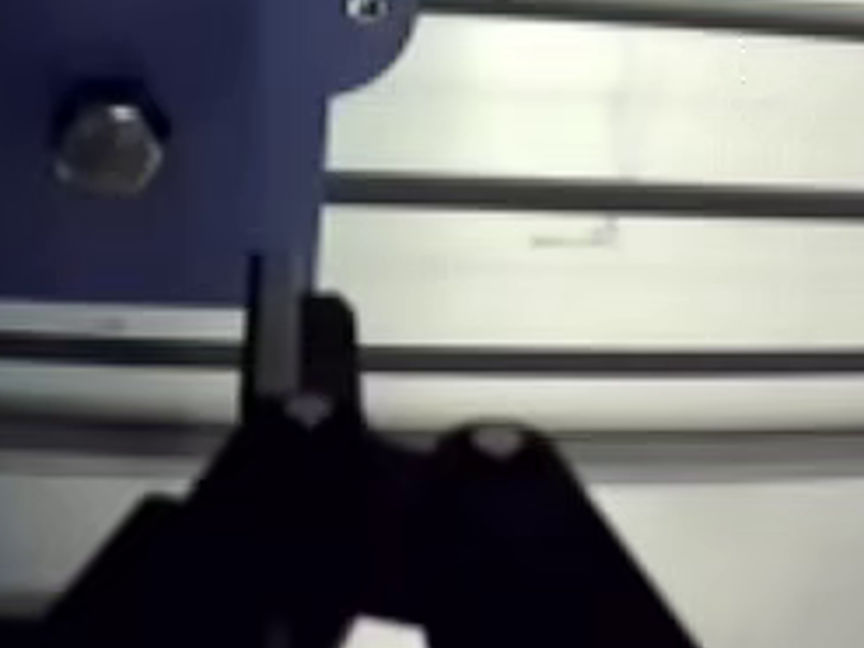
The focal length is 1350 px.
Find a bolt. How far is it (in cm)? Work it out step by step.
Pixel: (110, 145)
Edge pixels: (57, 148), (162, 148)
Apparent span = 162 - 57 = 105 px
Actual span ≈ 1.8 cm
Depth = focal length * actual span / apparent span = 1350 * 1.8 / 105 = 23.1 cm
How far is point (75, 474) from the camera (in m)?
0.345
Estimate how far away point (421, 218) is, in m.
0.322
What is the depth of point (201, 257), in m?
0.239
